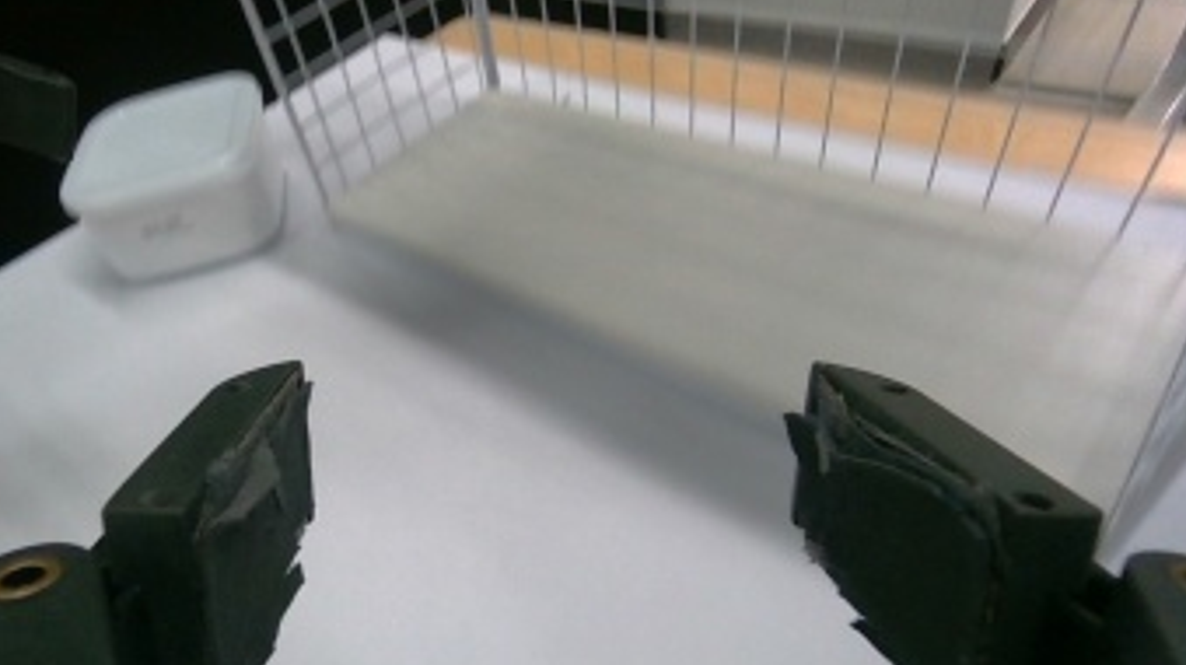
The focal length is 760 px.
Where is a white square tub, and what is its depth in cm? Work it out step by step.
Position in the image: (173, 169)
Edge pixels: (67, 209), (273, 154)
Span in the image = √((273 − 67)² + (209 − 154)²) = 213 px
True span ≈ 11.7 cm
Depth = focal length × true span ÷ span in the image = 760 × 11.7 ÷ 213 = 41.7 cm
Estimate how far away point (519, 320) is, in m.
0.372
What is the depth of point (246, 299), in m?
0.425
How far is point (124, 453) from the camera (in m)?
0.360
